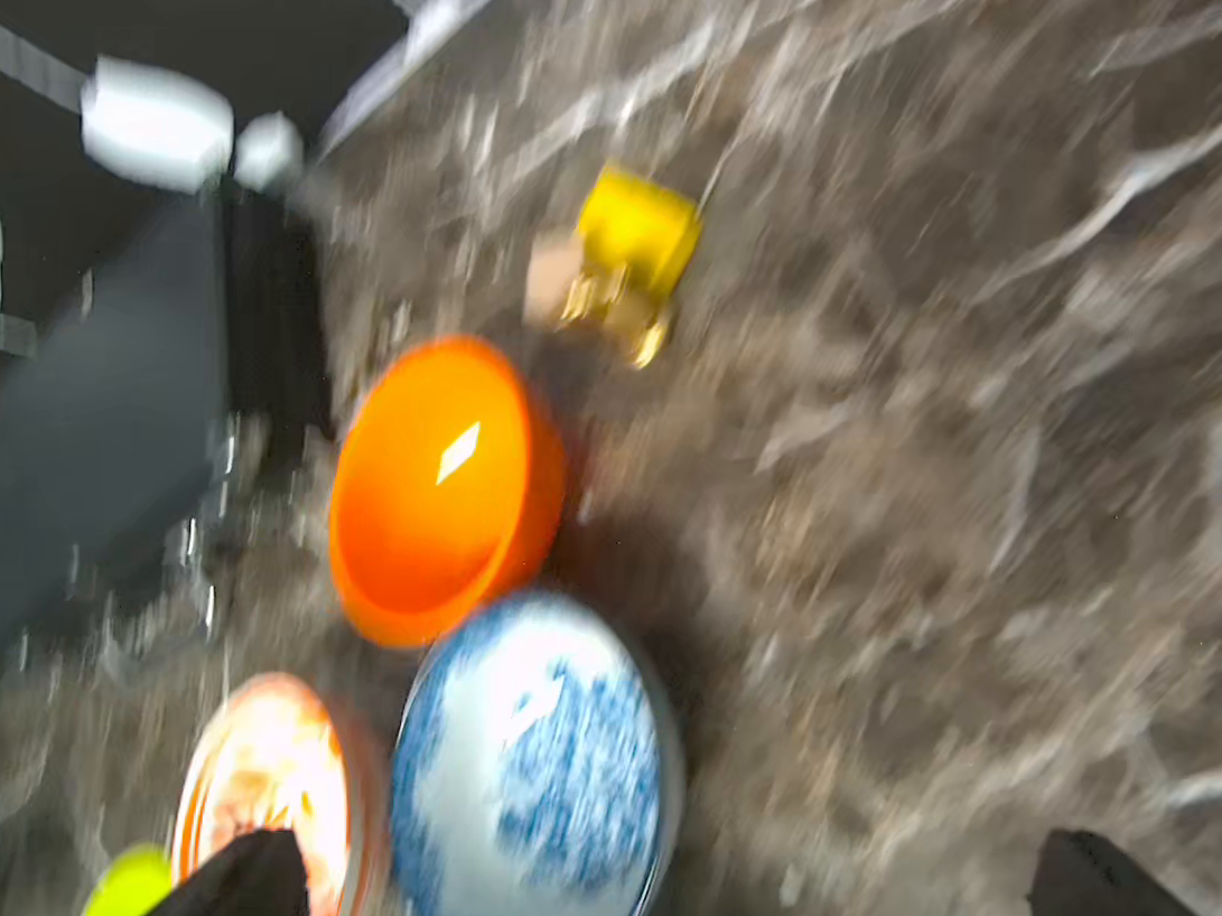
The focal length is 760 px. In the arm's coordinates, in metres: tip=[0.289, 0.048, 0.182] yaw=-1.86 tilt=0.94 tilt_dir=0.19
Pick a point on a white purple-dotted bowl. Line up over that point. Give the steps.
White purple-dotted bowl: pixel (538, 759)
Where the gripper would land: (960, 775)
Gap right in the picture ≈ -0.155 m
Gap up in the picture ≈ 0.000 m
Picture right, in the arm's axes = (cos(yaw), sin(yaw)) = (cos(-1.86), sin(-1.86)) = (-0.285, -0.958)
Picture up, in the arm's axes = (-sin(yaw), cos(yaw)) = (0.958, -0.285)
Move = gap right · picture right + gap up · picture up = -0.155 · (-0.285, -0.958) + 0.000 · (0.958, -0.285) = (0.044, 0.148) m
New position = tip + move = (0.289, 0.048) + (0.044, 0.148) = (0.333, 0.196) m
Distance to move = √(0.044² + 0.148²) = 0.154 m
Lined up before moving (within 0.02 m)? 0.154 ≥ 0.02, so no
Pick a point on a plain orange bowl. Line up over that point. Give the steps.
Plain orange bowl: pixel (448, 484)
Where the gripper would land: (960, 775)
Gap right in the picture ≈ -0.203 m
Gap up in the picture ≈ 0.107 m
Picture right, in the arm's axes = (cos(yaw), sin(yaw)) = (cos(-1.86), sin(-1.86)) = (-0.285, -0.958)
Picture up, in the arm's axes = (-sin(yaw), cos(yaw)) = (0.958, -0.285)
Move = gap right · picture right + gap up · picture up = -0.203 · (-0.285, -0.958) + 0.107 · (0.958, -0.285) = (0.160, 0.164) m
New position = tip + move = (0.289, 0.048) + (0.160, 0.164) = (0.449, 0.212) m
Distance to move = √(0.160² + 0.164²) = 0.229 m
Lined up before moving (within 0.02 m)? 0.229 ≥ 0.02, so no
